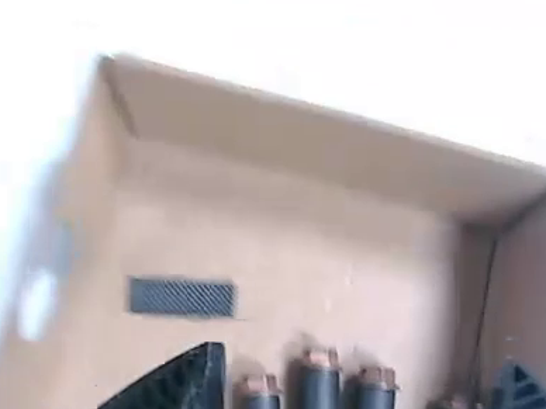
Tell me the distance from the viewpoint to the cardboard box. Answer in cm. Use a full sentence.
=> The depth at the cardboard box is 26.8 cm.
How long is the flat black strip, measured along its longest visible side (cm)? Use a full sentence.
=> The real-world length of the flat black strip comes to approximately 5.2 cm.
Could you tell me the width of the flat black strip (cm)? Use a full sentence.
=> Side to side, the width of the flat black strip is about 1.8 cm.
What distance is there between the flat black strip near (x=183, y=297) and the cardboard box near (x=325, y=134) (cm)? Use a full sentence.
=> The direct distance between the flat black strip and the cardboard box works out to 9.9 cm.
